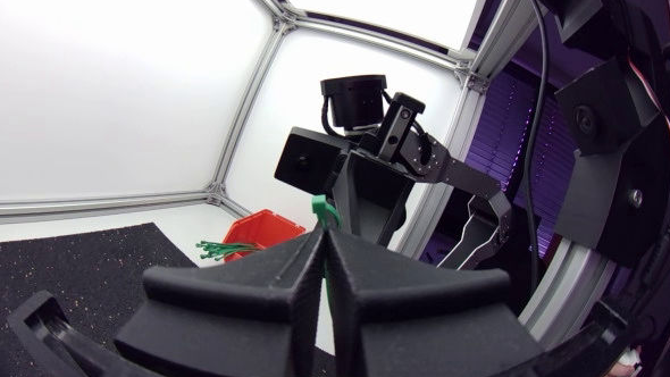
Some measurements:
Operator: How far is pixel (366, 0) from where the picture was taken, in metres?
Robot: Somewhere near 0.567 metres.
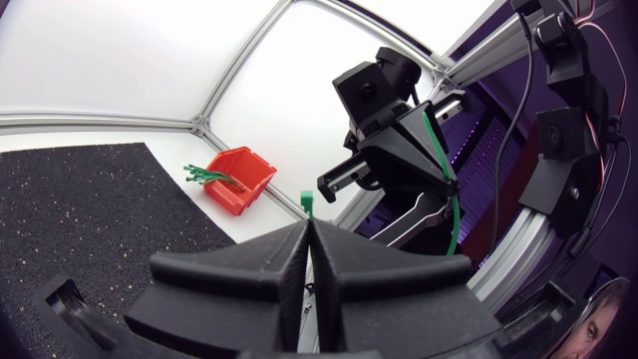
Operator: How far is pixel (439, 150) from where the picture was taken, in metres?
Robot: Somewhere near 0.122 metres.
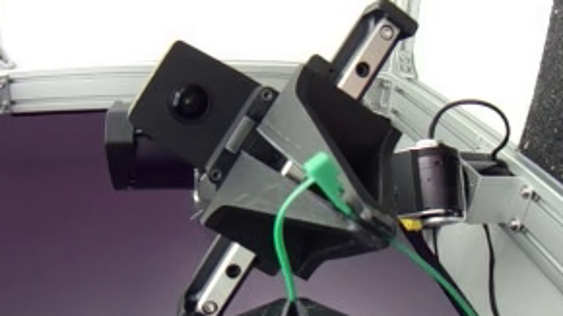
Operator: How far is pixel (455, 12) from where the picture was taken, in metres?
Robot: Somewhere near 0.612 metres.
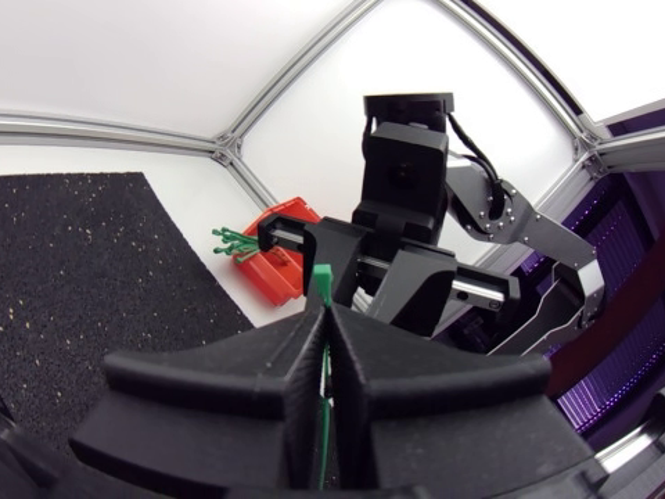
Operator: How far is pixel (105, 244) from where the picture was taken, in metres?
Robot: Somewhere near 0.332 metres.
